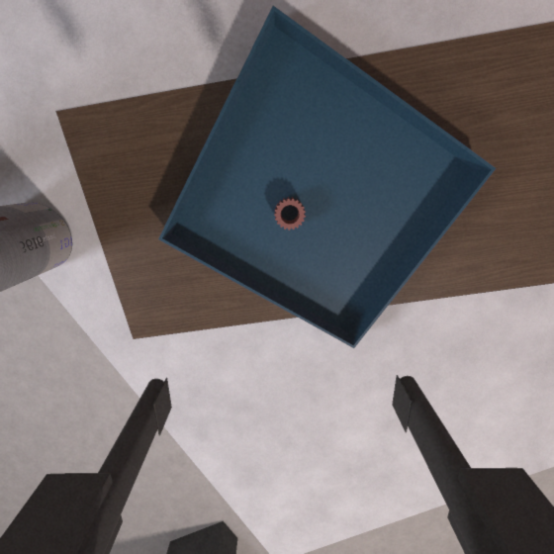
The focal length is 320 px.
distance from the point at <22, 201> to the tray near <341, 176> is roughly 304 millimeters
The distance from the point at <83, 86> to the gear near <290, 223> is 212 millimeters.
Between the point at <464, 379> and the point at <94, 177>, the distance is 444 millimeters.
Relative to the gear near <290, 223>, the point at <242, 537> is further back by 1454 millimeters.
